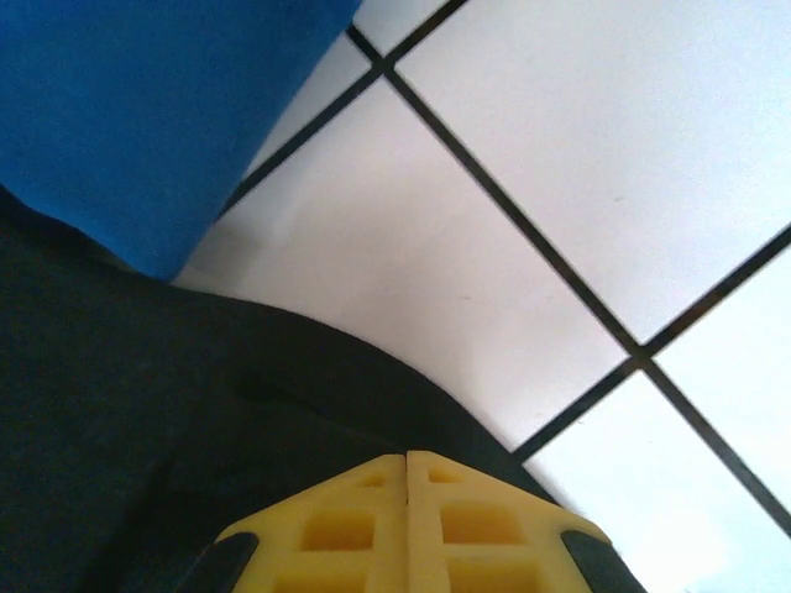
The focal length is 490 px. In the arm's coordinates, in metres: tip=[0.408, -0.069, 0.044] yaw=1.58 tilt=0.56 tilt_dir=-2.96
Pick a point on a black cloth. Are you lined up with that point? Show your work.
Black cloth: at (168, 410)
Going straight down, the gripper lands at: (417, 449)
Offset right in the picture ≈ -0.065 m
Offset up in the picture ≈ 0.010 m
Picture right, in the arm's axes = (cos(yaw), sin(yaw)) = (cos(1.58), sin(1.58)) = (-0.009, 1.000)
Picture up, in the arm's axes = (-sin(yaw), cos(yaw)) = (-1.000, -0.009)
Move = offset right · picture right + offset up · picture up = -0.065 · (-0.009, 1.000) + 0.010 · (-1.000, -0.009) = (-0.009, -0.065) m
New position = tip + move = (0.408, -0.069) + (-0.009, -0.065) = (0.399, -0.134) m
Distance to move = √((-0.009)² + (-0.065)²) = 0.066 m
Lined up (within 0.02 m)? 0.066 ≥ 0.02, so no
